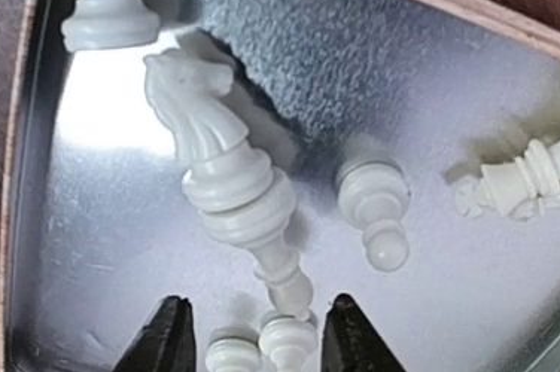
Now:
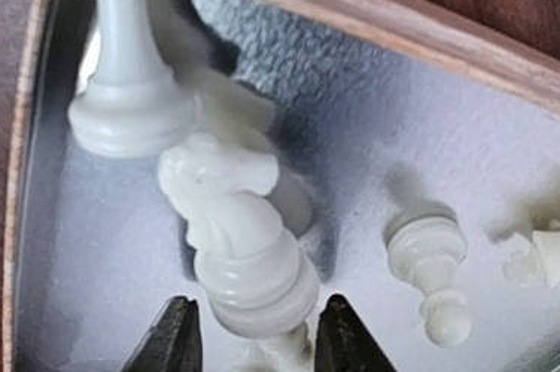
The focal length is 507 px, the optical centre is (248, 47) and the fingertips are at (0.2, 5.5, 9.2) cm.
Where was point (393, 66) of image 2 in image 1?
out of view
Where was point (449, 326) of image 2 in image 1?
[386, 250]
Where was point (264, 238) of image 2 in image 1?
[235, 135]
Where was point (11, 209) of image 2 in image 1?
[12, 117]
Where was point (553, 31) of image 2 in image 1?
out of view
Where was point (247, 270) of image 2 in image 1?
[225, 164]
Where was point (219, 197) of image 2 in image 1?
[197, 97]
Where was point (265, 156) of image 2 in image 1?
[224, 64]
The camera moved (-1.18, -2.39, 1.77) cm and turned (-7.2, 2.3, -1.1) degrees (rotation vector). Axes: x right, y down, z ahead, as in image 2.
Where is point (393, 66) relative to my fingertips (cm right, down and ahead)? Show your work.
Same point in image 1: out of view, so can't triangulate
Depth by eye ~ 7.5 cm
Right of the camera = (x - centre x) * depth / focal length = (393 - 248) * 7.5 / 507 = 2.1 cm
Down from the camera = (y - centre y) * depth / focal length = (66 - 47) * 7.5 / 507 = 0.3 cm
From the fingertips = (right, down, depth) - fingertips = (2.1, 0.3, 7.5) - (0.2, 5.5, 9.2) = (1.9, -5.2, -1.7) cm
Between the fingers? no
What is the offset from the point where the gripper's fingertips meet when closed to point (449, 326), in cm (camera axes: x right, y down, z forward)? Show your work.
Same point in image 1: (386, 250)
Lens distortion: too large to triangulate
Depth by eye ~ 7.4 cm
Right of the camera ~ 3.5 cm
Down from the camera ~ 4.8 cm
From the fingertips = (right, down, depth) - fingertips = (3.5, 4.8, 7.4) - (0.2, 5.5, 9.2) = (3.3, -0.7, -1.8) cm
Between the fingers? maybe
